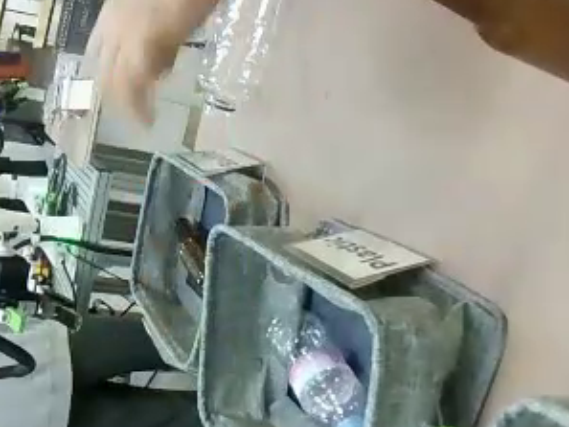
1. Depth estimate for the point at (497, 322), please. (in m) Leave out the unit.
0.471
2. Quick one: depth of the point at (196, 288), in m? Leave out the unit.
0.964
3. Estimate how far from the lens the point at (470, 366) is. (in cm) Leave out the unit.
48.6
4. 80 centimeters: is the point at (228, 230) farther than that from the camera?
No
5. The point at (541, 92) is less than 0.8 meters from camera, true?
Yes
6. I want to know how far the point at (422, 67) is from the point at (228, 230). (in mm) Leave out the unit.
226
